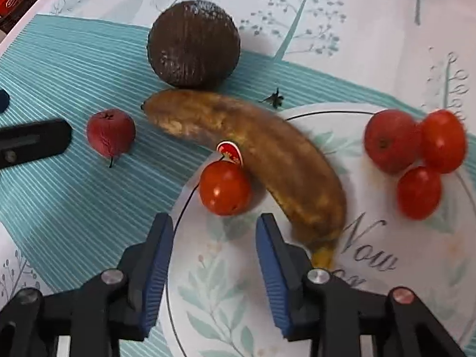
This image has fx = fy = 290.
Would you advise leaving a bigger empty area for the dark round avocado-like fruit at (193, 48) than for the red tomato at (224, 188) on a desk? Yes.
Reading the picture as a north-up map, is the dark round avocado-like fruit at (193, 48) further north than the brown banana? Yes.
